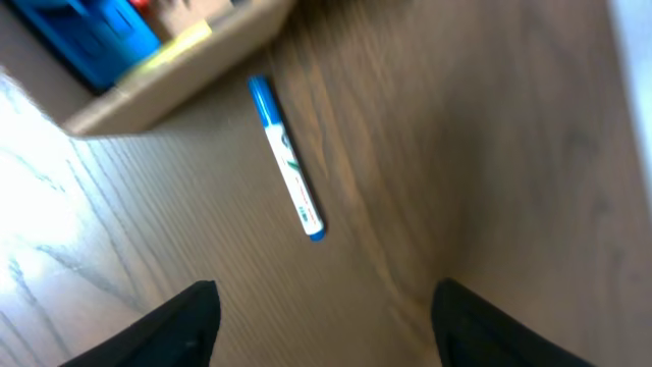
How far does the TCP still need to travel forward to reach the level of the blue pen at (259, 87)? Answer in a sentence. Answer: Only counting the approach direction, the blue pen at (259, 87) is forward of the fingertip plane by 18.6 cm.
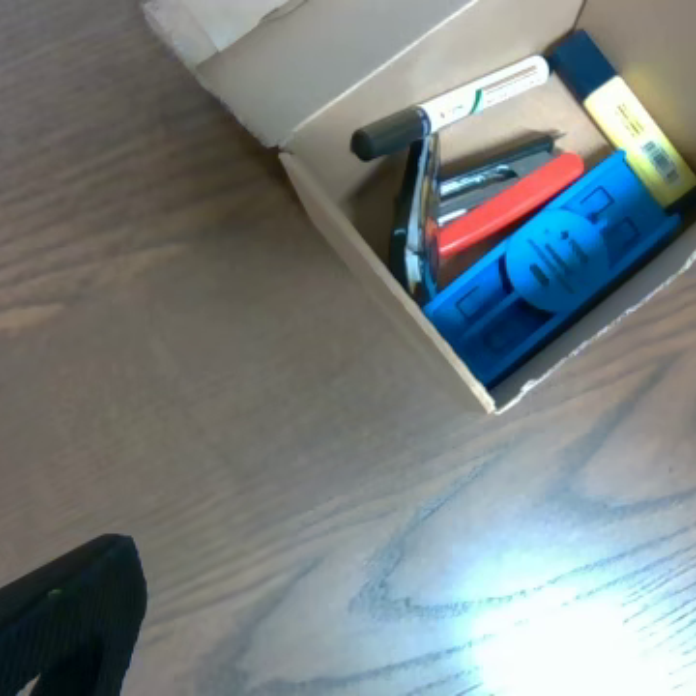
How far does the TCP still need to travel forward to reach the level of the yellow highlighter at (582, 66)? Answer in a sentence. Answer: Only counting the approach direction, the yellow highlighter at (582, 66) is forward of the fingertip plane by 31.0 cm.
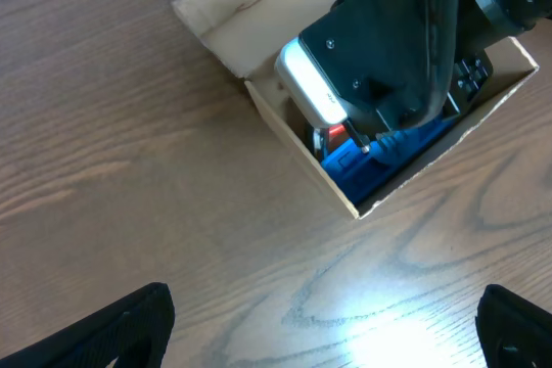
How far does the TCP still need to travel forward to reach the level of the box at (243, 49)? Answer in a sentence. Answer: Only counting the approach direction, the box at (243, 49) is forward of the fingertip plane by 20.2 cm.
